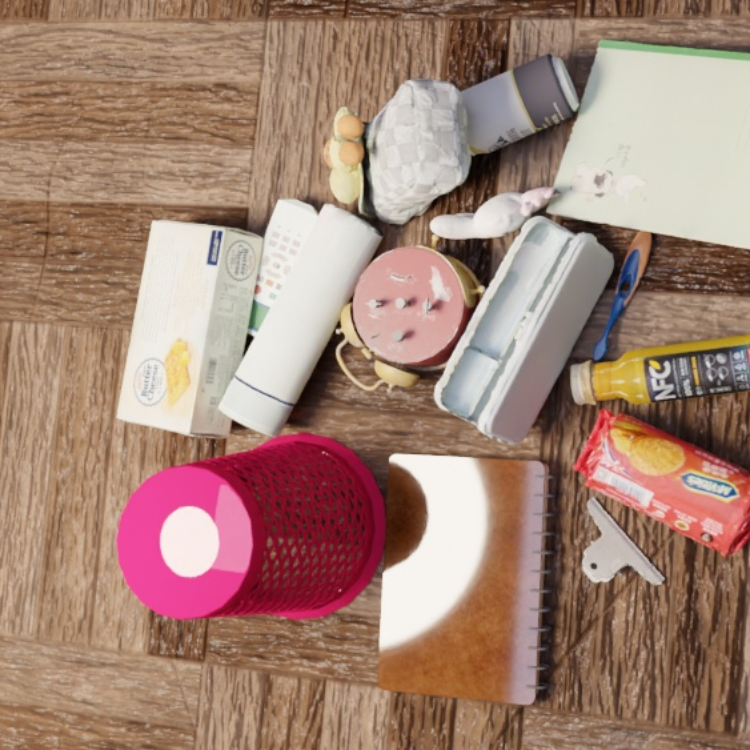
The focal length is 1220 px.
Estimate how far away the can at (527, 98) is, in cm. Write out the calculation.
Endpoints: (466, 126), (572, 81)
Actual span ≈ 11.1 cm
Span in the image = √((572 − 466)² + (126 − 81)²) = 115 px
Distance from the camera = focal length × actual span ÷ span in the image = 1220 × 11.1 ÷ 115 = 117.8 cm
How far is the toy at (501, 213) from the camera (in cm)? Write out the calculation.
Endpoints: (432, 234), (556, 191)
Actual span ≈ 12.5 cm
Span in the image = √((556 − 432)² + (234 − 191)²) = 131 px
Distance from the camera = focal length × actual span ÷ span in the image = 1220 × 12.5 ÷ 131 = 116.4 cm
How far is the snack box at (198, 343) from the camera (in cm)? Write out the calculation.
Endpoints: (209, 224), (170, 432)
Actual span ≈ 21.2 cm
Span in the image = √((209 − 170)² + (432 − 224)²) = 212 px
Distance from the camera = focal length × actual span ÷ span in the image = 1220 × 21.2 ÷ 212 = 122.0 cm
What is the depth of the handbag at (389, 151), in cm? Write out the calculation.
Endpoints: (323, 151), (471, 151)
Actual span ≈ 13.7 cm
Span in the image = 471 − 323 = 148 px
Distance from the camera = focal length × actual span ÷ span in the image = 1220 × 13.7 ÷ 148 = 112.9 cm
